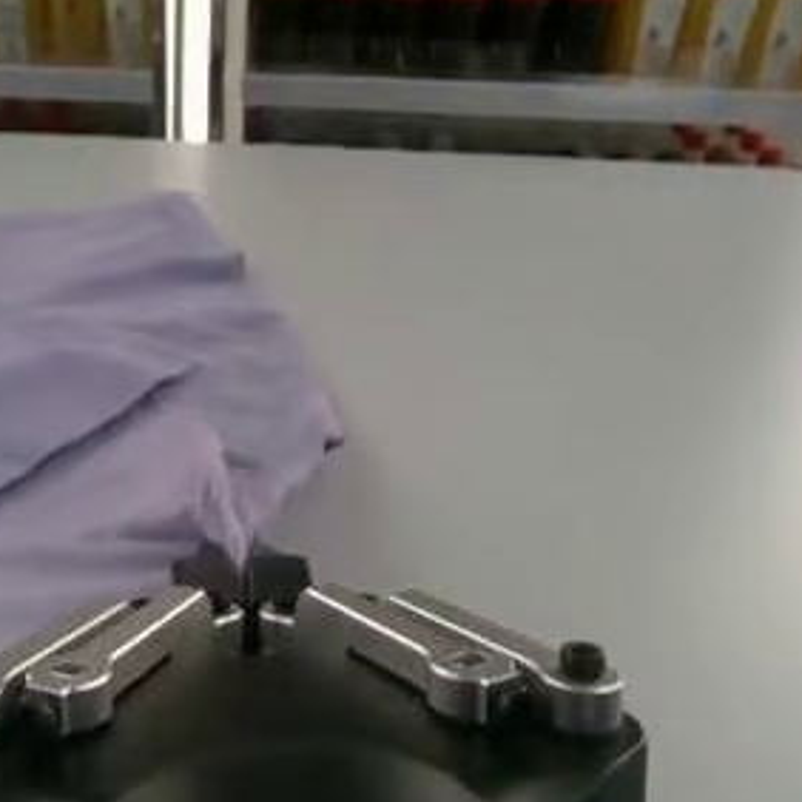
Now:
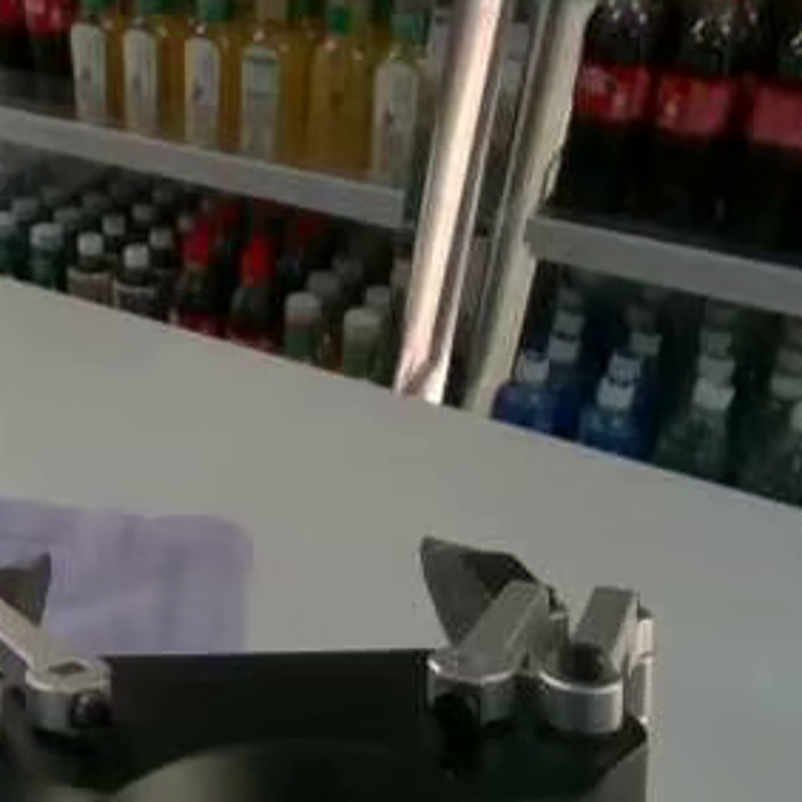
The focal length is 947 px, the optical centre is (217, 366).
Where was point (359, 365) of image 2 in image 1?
hidden
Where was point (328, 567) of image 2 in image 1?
[230, 210]
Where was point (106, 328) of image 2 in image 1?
[10, 140]
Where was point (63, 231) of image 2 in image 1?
out of view
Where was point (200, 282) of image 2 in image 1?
out of view
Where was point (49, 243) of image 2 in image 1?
out of view
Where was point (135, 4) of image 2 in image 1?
out of view
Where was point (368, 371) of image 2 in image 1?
hidden
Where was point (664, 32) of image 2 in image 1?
out of view
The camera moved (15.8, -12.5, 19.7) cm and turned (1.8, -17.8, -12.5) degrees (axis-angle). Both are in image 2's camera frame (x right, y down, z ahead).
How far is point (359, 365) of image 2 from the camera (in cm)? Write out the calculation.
In image 1: hidden, so can't triangulate
Estimated depth ≈ 104.1 cm
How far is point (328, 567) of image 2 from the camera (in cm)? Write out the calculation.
In image 1: (230, 210)
Lens distortion: small
Without the rotation = (230, 210) rotated by (-1.8, 17.8, 12.5) degrees = (565, 272)
Disparity in y = 272 - 567 = -295 px
Pixels from centre = 272 - 366 = -94 px
Depth = (focal length · move down - pixels from centre · move ahead) / disparity = (947 · (-12.5) - (-94) · 19.7) / (-295) = (-11837.5 - (-1851.8)) / (-295) = -9985.7 / (-295) = 33.8 cm
